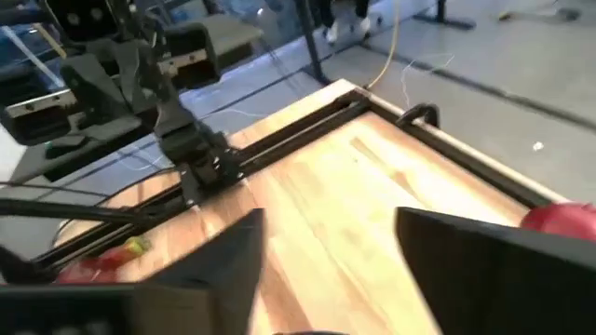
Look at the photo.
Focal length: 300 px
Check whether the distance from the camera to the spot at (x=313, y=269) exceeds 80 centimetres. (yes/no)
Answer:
No
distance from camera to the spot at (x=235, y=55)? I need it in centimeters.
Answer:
84.9 centimetres
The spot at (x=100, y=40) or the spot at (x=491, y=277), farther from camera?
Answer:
The spot at (x=100, y=40)
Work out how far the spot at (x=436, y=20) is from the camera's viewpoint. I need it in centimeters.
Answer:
294.4 centimetres
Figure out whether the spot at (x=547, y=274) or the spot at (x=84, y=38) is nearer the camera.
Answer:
The spot at (x=547, y=274)
